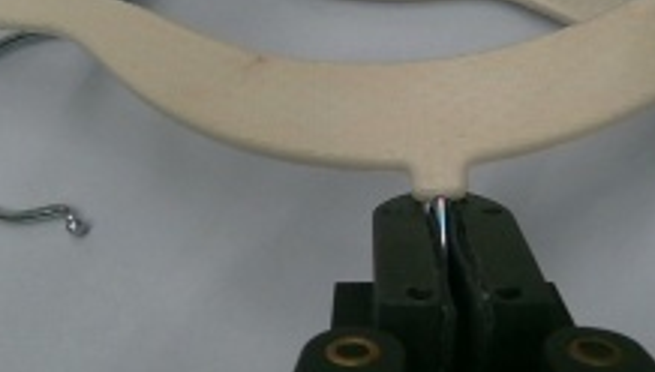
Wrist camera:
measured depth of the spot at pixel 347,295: 85 mm
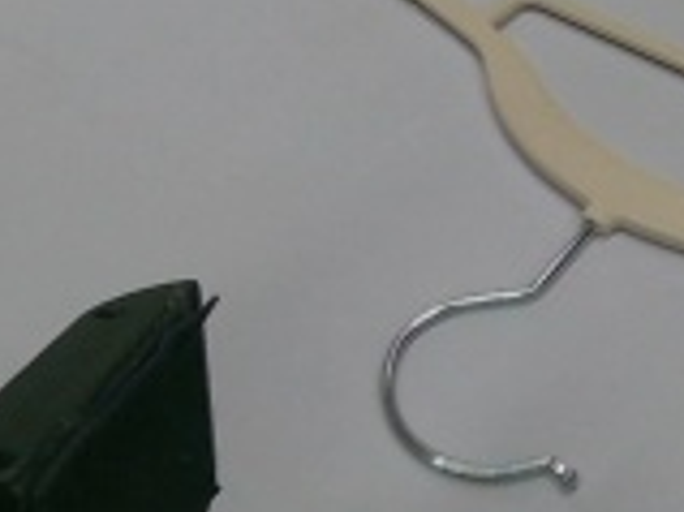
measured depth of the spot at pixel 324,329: 219 mm
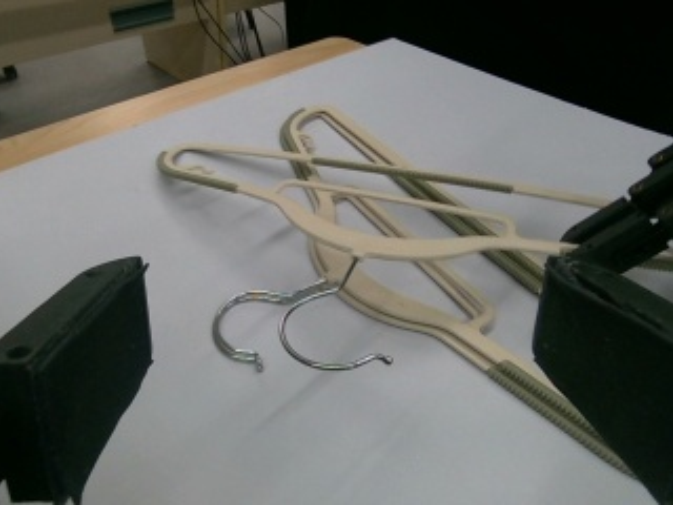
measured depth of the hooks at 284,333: 269 mm
